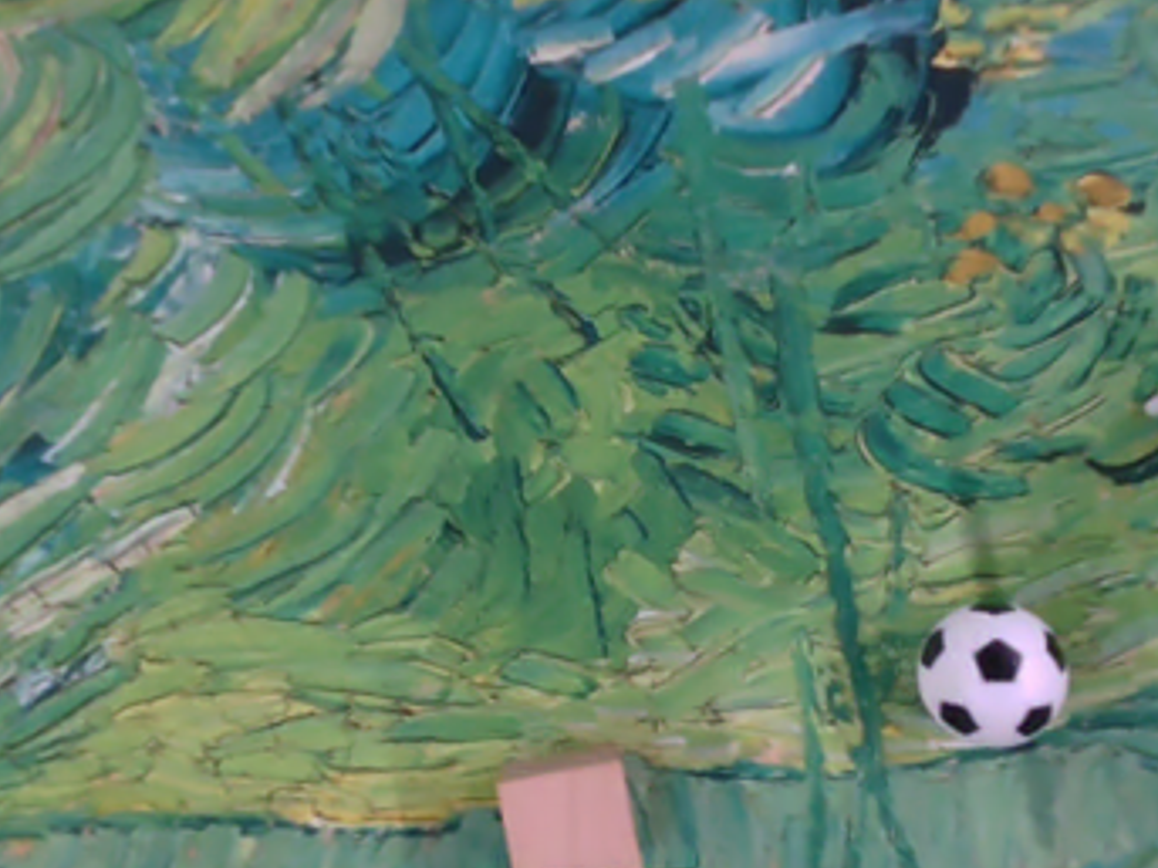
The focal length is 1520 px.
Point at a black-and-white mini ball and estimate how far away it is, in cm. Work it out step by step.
Position in the image: (994, 680)
Edges: (919, 677), (1068, 677)
Size in the image = 1068 − 919 = 149 px
True size ≈ 3.5 cm
Distance = focal length × true size / size in the image = 1520 × 3.5 / 149 = 35.7 cm
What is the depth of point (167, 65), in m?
0.394
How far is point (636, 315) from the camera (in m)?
0.396
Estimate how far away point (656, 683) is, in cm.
39.3
